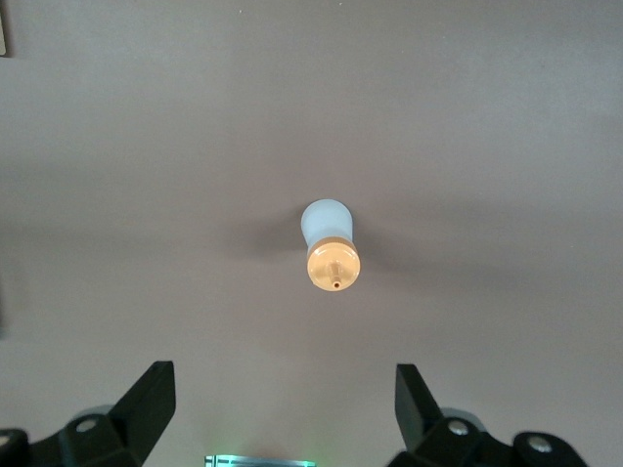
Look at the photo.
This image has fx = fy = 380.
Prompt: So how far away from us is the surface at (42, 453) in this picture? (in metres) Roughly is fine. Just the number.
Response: 0.10

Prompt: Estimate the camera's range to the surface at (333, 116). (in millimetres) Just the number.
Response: 482

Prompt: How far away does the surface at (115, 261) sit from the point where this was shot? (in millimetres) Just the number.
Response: 540

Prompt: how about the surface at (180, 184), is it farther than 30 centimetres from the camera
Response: yes

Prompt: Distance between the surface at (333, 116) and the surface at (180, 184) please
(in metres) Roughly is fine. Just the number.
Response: 0.22

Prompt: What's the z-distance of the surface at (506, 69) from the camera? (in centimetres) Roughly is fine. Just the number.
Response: 47

